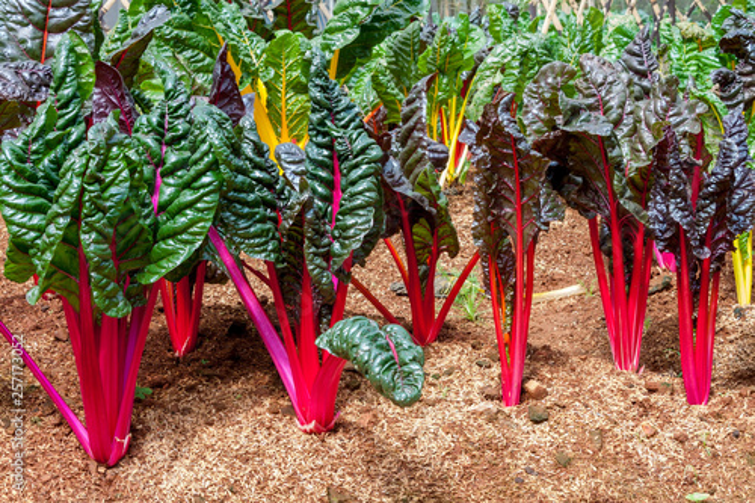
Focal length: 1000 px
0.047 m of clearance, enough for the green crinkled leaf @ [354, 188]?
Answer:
no
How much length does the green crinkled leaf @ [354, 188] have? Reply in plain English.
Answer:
The maximum extent of the green crinkled leaf @ [354, 188] is roughly 0.31 m.
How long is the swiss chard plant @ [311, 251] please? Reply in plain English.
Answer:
The physical length of the swiss chard plant @ [311, 251] comes to roughly 0.48 m.
